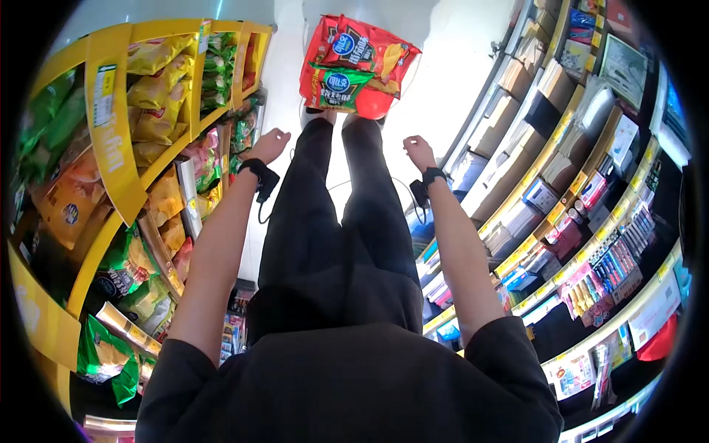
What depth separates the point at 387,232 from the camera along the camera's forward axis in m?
0.525

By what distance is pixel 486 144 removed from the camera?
1002 millimetres

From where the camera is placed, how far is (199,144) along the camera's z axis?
0.624 meters

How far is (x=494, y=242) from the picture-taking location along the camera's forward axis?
0.905 metres

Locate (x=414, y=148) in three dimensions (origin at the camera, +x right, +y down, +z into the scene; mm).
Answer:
(154, -168, 530)

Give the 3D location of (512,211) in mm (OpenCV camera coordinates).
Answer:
(701, -23, 814)

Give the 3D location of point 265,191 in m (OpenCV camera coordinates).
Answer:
(-0.180, -0.052, 0.443)

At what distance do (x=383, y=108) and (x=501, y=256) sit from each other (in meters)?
0.845

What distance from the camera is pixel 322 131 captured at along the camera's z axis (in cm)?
96.2

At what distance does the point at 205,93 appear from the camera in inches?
22.51

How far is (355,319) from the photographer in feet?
1.157

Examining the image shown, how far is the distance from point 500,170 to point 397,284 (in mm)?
841

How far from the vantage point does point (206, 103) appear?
0.589 m

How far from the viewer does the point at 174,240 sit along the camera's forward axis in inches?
21.69

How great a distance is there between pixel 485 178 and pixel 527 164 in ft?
0.802
